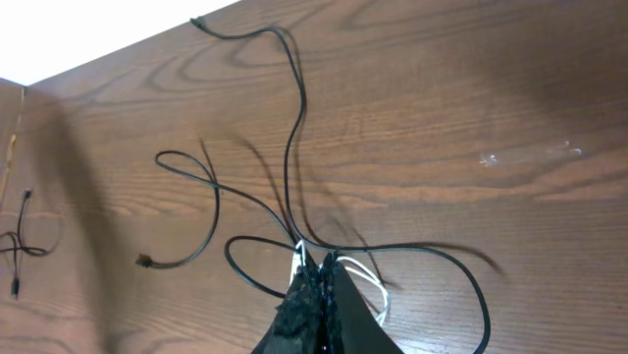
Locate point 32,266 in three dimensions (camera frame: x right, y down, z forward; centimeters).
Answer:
(-59.4, 19.5, 67.4)

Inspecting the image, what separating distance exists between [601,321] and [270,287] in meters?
0.331

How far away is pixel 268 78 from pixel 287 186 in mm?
168

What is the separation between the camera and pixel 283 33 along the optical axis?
473 mm

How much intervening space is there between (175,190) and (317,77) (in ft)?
0.958

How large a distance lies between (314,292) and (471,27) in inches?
15.09

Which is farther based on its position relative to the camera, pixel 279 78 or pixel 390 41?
pixel 279 78

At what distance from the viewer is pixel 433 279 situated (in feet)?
1.074

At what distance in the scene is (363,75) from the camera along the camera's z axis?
1.321 ft

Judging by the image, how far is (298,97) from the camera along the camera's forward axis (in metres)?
0.441

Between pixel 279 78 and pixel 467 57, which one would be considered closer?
pixel 467 57

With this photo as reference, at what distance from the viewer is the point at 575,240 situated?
281 mm

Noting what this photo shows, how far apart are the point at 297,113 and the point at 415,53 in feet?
0.543

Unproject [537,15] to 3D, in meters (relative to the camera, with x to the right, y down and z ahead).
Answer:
(0.234, -0.166, 0.327)

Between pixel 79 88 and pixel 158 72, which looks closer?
pixel 158 72

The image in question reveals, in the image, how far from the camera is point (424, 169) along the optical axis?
1.149 feet

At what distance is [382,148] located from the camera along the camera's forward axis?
0.376 m

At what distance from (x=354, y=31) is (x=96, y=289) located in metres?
0.610

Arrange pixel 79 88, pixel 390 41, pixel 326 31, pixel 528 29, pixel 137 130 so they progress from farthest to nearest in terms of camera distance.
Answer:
pixel 79 88, pixel 137 130, pixel 326 31, pixel 390 41, pixel 528 29

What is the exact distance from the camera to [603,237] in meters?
0.273

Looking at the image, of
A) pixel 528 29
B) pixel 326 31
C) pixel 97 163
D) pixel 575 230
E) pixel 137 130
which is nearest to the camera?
pixel 575 230

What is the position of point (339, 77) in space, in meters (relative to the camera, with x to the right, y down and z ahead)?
(0.037, -0.129, 0.418)

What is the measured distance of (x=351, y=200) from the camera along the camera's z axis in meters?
0.381
